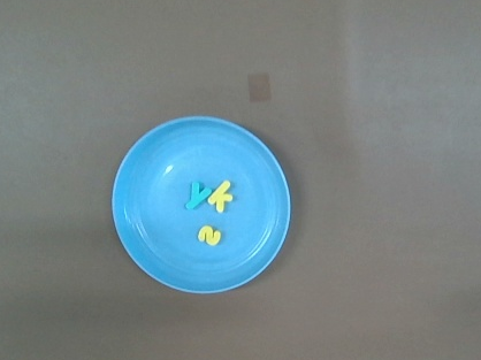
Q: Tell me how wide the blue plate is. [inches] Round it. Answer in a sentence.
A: The real width of the blue plate is roughly 8 inches.
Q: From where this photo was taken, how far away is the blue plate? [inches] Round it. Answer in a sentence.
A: The depth at the blue plate is 20 inches.
